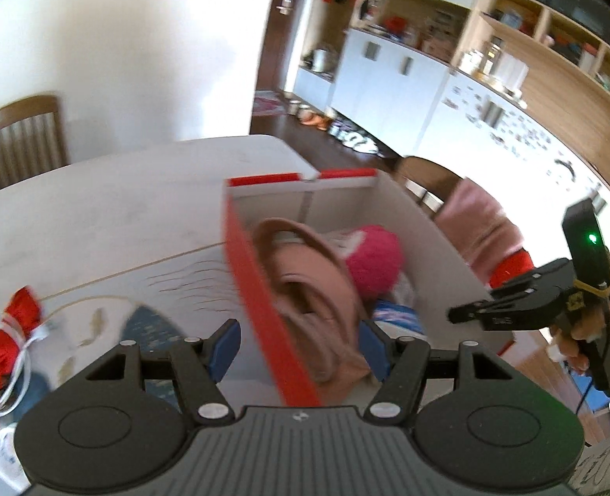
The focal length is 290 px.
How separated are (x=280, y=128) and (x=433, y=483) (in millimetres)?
2624

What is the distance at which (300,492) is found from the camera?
3.6 centimetres

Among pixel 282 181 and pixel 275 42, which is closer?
pixel 282 181

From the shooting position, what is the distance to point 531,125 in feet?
3.918

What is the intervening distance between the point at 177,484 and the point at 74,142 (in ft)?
4.372

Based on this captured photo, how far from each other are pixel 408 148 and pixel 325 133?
32.96 inches

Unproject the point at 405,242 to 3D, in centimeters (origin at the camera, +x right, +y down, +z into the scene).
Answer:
(12.8, -0.7, 35.9)

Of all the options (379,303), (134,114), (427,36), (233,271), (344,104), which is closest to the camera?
(379,303)

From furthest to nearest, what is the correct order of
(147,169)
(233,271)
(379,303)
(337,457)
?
(147,169)
(233,271)
(379,303)
(337,457)

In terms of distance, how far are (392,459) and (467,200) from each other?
2.238 feet

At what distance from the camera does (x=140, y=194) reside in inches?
16.02

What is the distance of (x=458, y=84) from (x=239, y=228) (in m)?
1.936

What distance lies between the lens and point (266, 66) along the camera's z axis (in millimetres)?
2738

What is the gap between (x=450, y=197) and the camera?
631 mm

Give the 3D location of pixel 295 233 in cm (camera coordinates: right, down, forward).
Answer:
(-1.1, -1.7, 32.5)

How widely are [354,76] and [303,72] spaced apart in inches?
29.20

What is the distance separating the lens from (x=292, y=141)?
227.6 cm

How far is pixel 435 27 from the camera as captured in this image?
164.0cm

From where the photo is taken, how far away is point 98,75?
751 millimetres

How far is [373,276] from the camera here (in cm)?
30.3

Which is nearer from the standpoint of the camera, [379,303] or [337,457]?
[337,457]

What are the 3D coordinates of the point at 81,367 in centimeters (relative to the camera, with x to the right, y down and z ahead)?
(-23.5, 12.4, 22.1)

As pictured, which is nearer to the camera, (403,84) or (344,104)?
(403,84)
